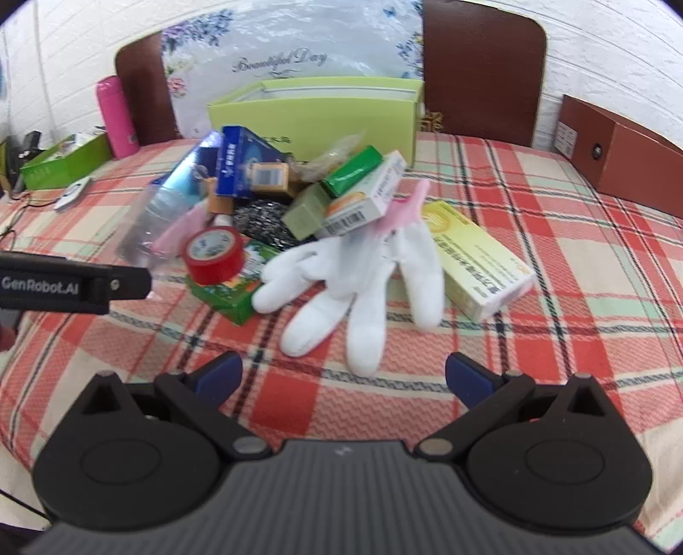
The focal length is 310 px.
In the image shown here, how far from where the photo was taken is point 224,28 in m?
0.41

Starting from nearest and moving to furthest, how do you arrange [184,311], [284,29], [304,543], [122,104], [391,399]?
[304,543], [391,399], [184,311], [284,29], [122,104]

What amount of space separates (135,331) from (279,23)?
0.51 m

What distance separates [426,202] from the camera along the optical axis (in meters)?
0.32

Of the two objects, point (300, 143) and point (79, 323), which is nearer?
point (79, 323)

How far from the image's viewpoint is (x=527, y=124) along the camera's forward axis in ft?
1.43

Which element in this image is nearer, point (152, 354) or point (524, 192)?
point (152, 354)

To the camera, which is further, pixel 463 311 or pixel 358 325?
pixel 463 311

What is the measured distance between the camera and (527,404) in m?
0.07

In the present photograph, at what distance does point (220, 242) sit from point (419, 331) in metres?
0.15

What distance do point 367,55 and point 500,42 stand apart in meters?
0.22

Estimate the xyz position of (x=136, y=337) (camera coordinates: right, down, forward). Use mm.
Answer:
(-154, 46, 200)

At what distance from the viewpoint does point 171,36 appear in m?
0.42

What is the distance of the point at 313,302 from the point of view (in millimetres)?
214

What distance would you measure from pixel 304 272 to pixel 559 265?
231 millimetres

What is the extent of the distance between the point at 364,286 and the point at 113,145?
68.4 cm

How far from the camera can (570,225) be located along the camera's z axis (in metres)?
0.29

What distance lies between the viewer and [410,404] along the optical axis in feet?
0.54

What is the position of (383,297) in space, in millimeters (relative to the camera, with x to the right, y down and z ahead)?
(27, 13, 201)

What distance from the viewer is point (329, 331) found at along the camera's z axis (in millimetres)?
204

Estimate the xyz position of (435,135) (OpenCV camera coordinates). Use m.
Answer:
(0.150, -0.225, 0.456)

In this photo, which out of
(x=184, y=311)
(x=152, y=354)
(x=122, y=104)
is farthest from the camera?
(x=122, y=104)

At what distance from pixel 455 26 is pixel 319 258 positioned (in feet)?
1.47
